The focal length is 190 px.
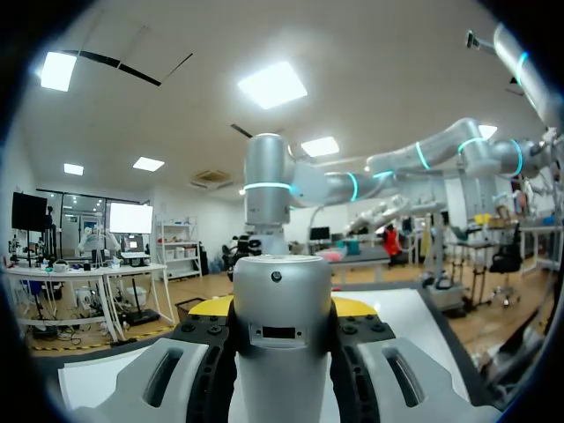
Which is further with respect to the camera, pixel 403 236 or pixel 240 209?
pixel 240 209

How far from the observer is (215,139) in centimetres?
275.2

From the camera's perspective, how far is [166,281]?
171.5 cm

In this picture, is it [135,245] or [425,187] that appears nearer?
[135,245]

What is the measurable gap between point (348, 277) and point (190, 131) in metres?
3.85

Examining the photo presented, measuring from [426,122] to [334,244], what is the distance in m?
3.90

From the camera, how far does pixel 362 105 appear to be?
81.32 inches

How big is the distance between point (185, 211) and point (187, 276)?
1.86m

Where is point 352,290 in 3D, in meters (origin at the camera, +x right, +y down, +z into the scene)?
(0.278, 0.302, 0.704)

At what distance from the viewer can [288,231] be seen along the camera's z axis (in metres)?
5.67

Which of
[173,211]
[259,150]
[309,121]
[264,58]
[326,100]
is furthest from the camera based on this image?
[173,211]

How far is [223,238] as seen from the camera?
5847mm

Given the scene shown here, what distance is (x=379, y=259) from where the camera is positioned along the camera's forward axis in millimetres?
1472

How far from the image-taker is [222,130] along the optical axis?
252.7 cm

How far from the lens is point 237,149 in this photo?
3.20 metres

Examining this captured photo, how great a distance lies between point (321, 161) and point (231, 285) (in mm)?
3380

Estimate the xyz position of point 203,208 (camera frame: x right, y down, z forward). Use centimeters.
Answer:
(-256.9, -29.5, 537.8)

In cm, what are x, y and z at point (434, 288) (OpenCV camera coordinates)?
(155.0, 73.8, 138.7)

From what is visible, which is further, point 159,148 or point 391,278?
point 391,278

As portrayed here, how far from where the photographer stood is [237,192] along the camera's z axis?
569.7 cm

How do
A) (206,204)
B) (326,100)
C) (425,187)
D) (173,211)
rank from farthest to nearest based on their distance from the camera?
(206,204), (173,211), (425,187), (326,100)

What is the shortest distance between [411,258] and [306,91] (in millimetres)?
4146

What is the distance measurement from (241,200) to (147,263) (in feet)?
16.24
